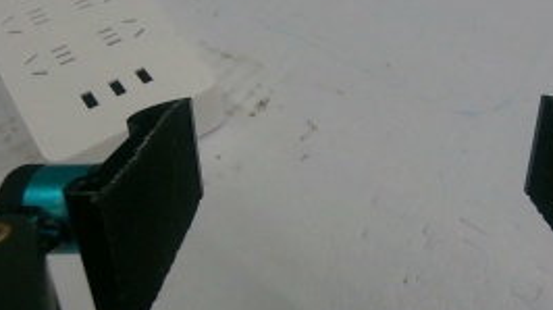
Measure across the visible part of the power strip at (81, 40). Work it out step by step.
Real span ≈ 8.8 cm
Edge pixels: (4, 82), (153, 3)
Apparent span = √((153 - 4)² + (82 - 3)²) = 169 px
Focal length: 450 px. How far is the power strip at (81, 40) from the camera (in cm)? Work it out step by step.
Depth = focal length · real span / apparent span = 450 · 8.8 / 169 = 23.4 cm
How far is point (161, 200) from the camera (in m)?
0.089
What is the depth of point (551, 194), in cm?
10.0
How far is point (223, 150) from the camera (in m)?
0.235
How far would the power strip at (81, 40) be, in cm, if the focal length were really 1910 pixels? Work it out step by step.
Depth = focal length · real span / apparent span = 1910 · 8.8 / 169 = 99.5 cm
